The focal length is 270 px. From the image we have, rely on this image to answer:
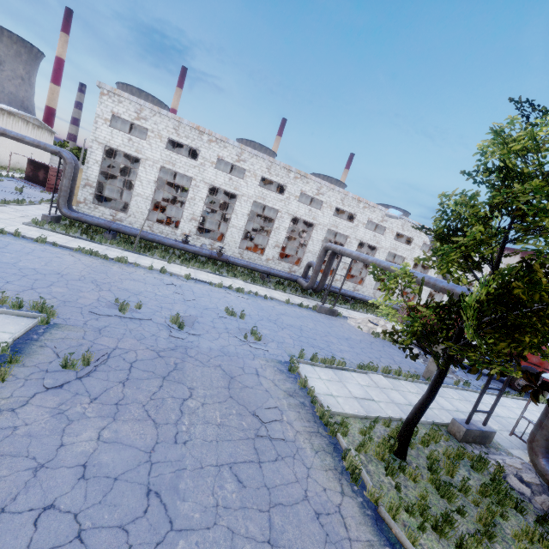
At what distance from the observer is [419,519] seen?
6277mm

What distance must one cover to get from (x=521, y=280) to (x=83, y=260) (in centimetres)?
1803

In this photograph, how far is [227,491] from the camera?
17.7 ft

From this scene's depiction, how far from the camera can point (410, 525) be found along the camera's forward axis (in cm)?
604

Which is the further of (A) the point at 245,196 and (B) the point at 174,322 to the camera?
(A) the point at 245,196

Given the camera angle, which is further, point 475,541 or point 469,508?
point 469,508

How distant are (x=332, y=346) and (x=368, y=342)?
4.35 meters

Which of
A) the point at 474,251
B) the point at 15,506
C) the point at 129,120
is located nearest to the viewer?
the point at 15,506

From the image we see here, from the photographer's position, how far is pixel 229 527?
189 inches

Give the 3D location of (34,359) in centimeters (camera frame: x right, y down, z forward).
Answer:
(-611, 217, 699)

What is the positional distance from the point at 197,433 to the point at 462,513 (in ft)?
22.1

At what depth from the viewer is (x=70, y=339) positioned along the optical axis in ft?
26.5

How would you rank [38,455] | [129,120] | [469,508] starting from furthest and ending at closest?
1. [129,120]
2. [469,508]
3. [38,455]

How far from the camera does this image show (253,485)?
18.7 ft

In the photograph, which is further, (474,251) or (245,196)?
(245,196)

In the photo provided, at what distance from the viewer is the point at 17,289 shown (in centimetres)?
993

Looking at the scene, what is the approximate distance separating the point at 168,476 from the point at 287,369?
6.26m

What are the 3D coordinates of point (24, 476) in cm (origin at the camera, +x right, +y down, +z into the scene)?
(-410, 331, 450)

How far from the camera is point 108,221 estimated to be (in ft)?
71.5

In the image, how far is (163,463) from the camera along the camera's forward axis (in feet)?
18.1

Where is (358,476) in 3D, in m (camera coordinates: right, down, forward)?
(2.05, 4.91, 6.67)

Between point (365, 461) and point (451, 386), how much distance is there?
10628 millimetres

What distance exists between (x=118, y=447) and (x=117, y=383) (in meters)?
2.00
